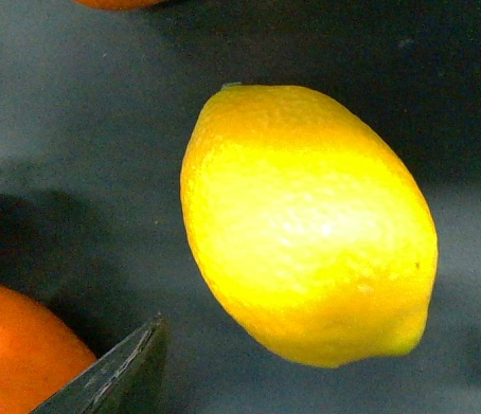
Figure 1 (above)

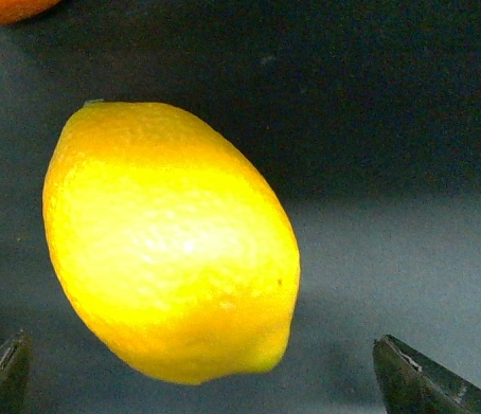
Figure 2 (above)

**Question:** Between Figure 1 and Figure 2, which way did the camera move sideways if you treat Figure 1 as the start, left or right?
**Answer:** Right

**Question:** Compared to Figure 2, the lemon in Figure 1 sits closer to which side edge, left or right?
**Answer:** Right

